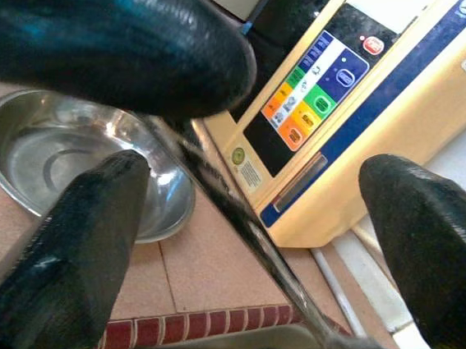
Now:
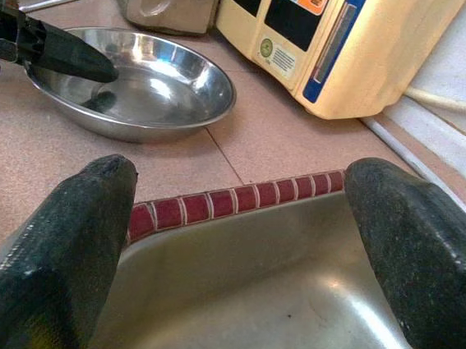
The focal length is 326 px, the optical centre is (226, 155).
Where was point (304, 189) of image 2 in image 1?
[236, 323]
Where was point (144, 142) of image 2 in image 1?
hidden
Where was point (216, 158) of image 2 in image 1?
[156, 272]
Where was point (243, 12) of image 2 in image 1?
[226, 114]
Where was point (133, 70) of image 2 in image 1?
[100, 142]
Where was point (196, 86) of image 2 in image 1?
[160, 182]
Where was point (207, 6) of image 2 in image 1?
hidden
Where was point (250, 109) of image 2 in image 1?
[205, 214]
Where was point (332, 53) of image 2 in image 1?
[296, 190]
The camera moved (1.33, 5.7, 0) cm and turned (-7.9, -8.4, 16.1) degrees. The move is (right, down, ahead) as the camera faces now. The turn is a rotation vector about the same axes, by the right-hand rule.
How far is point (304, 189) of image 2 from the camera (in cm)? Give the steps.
Match in image 1: (236, 323)
Lens distortion: small
Corrected for the turn = (236, 323) rotated by (7.9, 8.4, -16.1) degrees = (321, 258)
Parallax in y = 258 - 189 = 69 px
Pixels from centre = 258 - 155 = 103 px
Depth = (focal length · move down - pixels from centre · move ahead) / parallax = (326 · 5.7 - 103 · 0) / 69 = (1858.2 - 0) / 69 = 1858.2 / 69 = 26.9 cm
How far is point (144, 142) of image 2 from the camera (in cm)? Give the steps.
Match in image 1: hidden, so can't triangulate
Depth ≈ 23.9 cm
